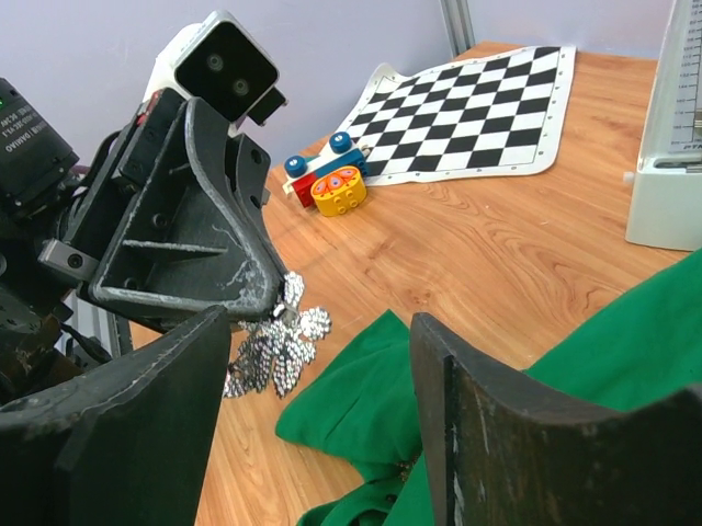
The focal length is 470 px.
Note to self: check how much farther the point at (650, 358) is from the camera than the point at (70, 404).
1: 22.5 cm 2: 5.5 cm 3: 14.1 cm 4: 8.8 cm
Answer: 1: 22.5 cm
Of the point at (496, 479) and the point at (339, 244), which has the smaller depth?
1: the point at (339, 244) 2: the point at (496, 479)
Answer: 2: the point at (496, 479)
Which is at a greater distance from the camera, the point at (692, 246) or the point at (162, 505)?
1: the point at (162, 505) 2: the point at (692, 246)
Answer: 2: the point at (692, 246)
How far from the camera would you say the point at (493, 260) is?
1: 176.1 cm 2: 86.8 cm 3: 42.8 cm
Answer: 3: 42.8 cm
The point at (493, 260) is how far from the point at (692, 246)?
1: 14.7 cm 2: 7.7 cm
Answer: 1: 14.7 cm
